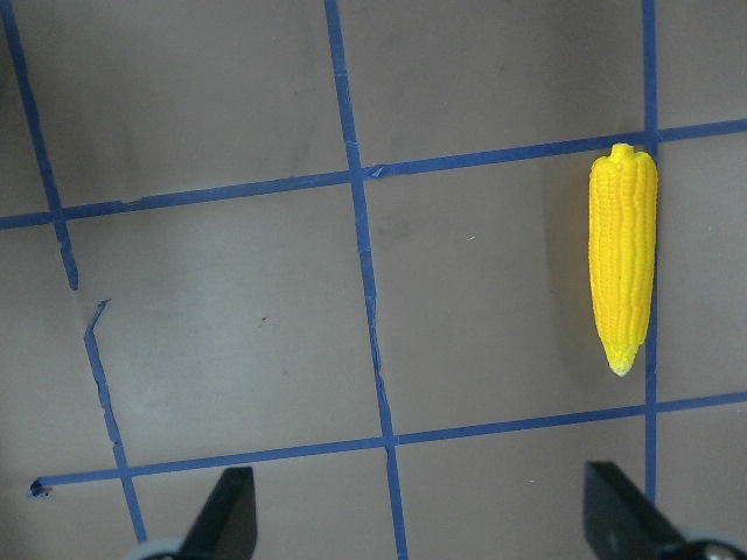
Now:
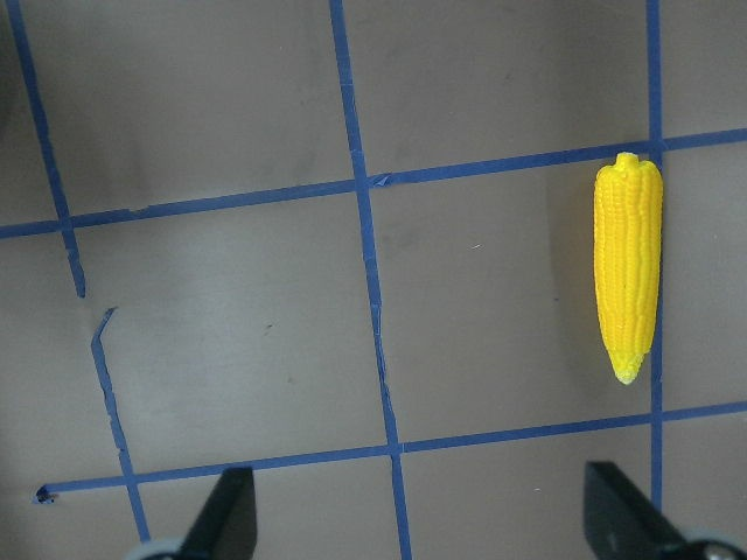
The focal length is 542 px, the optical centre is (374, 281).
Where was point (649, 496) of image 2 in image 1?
[645, 490]
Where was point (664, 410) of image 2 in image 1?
[658, 401]
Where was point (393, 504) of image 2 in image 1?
[389, 496]
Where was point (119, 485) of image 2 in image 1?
[114, 479]
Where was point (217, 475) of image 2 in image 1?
[214, 471]
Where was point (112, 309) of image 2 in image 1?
[105, 302]
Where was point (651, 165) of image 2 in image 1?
[647, 156]
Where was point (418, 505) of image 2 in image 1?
[413, 497]
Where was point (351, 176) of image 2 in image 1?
[346, 167]
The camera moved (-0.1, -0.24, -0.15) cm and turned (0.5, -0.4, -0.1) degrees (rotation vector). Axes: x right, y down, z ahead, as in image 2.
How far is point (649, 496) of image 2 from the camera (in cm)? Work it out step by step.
Same point in image 1: (645, 490)
Lens distortion: small
Without the rotation = (645, 490) rotated by (-0.5, 0.4, 0.1) degrees = (650, 497)
Shift in x = 650 − 649 = 1 px, too small to triangulate
Depth by eye ≈ 50.5 cm
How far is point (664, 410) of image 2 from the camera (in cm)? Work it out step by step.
Same point in image 1: (658, 401)
Lens distortion: small
Without the rotation = (658, 401) rotated by (-0.5, 0.4, 0.1) degrees = (663, 407)
Shift in y = 407 − 410 = -3 px, too small to triangulate
Depth by eye ≈ 48.4 cm
